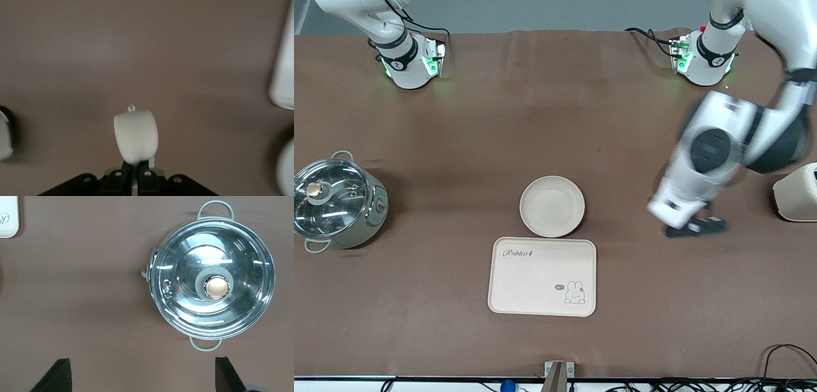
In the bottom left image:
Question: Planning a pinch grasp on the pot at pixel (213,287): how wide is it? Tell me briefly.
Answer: The span of the pot at pixel (213,287) from edge to edge is 24.0 cm.

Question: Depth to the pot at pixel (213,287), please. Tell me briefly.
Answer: In this image, the depth of the pot at pixel (213,287) is roughly 43.1 cm.

